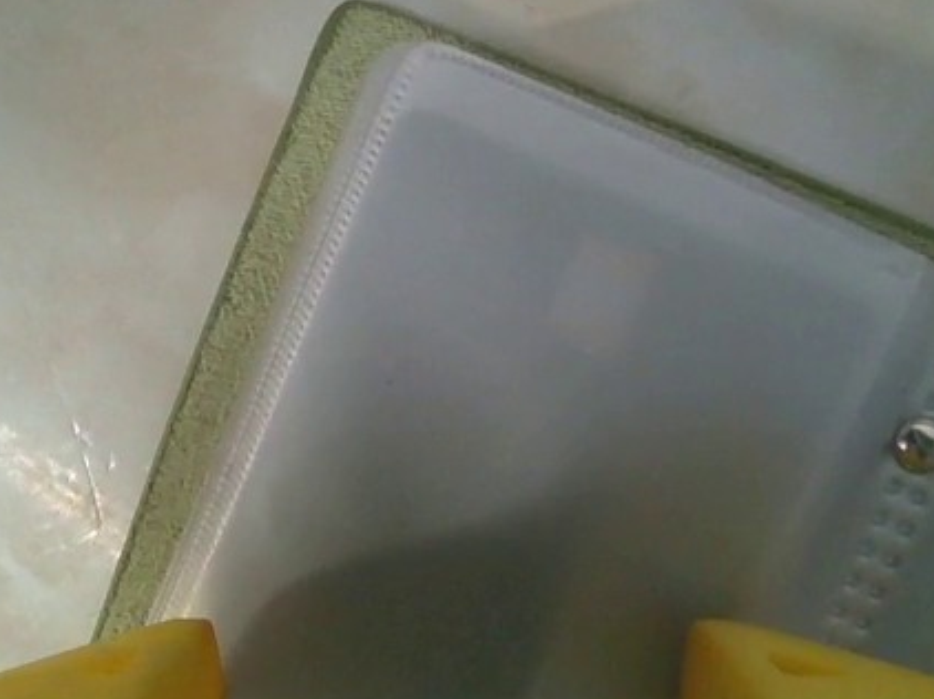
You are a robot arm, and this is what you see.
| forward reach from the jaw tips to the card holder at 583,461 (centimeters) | 1.4 |
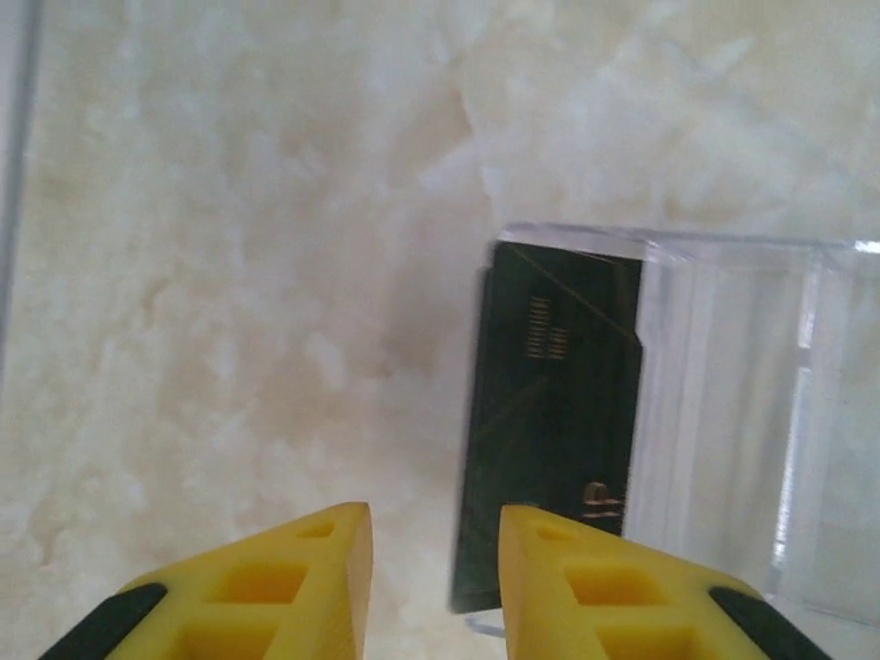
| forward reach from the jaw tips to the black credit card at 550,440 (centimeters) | 3.7 |
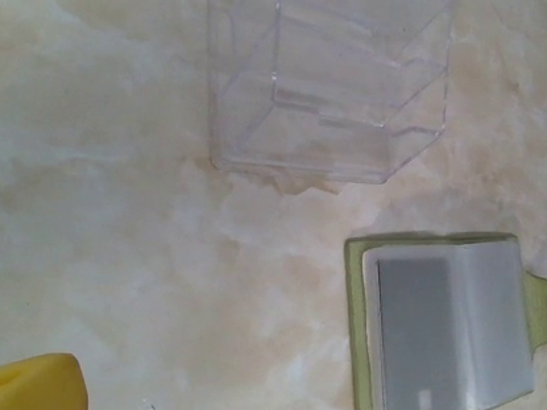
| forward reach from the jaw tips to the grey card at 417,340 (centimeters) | 14.5 |
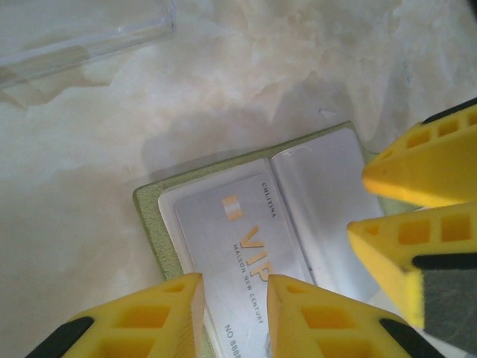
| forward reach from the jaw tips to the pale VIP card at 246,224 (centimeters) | 4.9 |
